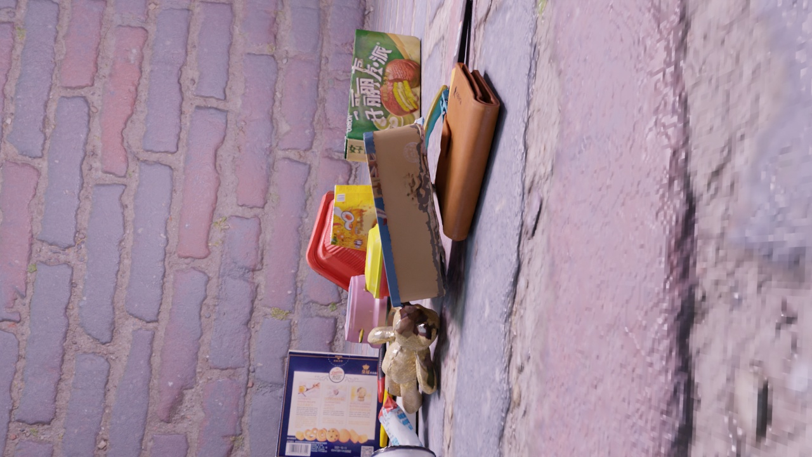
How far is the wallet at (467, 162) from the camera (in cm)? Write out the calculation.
Edge pixels: (477, 70), (448, 238)
Physical size across the view: about 15.5 cm
Size in pixels = sqrt((477 - 448)^2 + (238 - 70)^2) = 170 px
Focal length: about 580 px
Distance = focal length * physical size / size in pixels = 580 * 15.5 / 170 = 52.9 cm
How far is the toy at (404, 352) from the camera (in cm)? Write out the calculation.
Edge pixels: (412, 304), (408, 413)
Physical size across the view: about 12.1 cm
Size in pixels = sqrt((412 - 408)^2 + (413 - 304)^2) = 109 px
Distance = focal length * physical size / size in pixels = 580 * 12.1 / 109 = 64.4 cm
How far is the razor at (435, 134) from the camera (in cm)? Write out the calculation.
Edge pixels: (446, 84), (431, 181)
Physical size across the view: about 12.0 cm
Size in pixels = sqrt((446 - 431)^2 + (181 - 84)^2) = 98 px
Distance = focal length * physical size / size in pixels = 580 * 12.0 / 98 = 71.0 cm
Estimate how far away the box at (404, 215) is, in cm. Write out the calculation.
Edge pixels: (393, 128), (422, 300)
Physical size across the view: about 17.1 cm
Size in pixels = sqrt((422 - 393)^2 + (300 - 128)^2) = 174 px
Distance = focal length * physical size / size in pixels = 580 * 17.1 / 174 = 57.0 cm
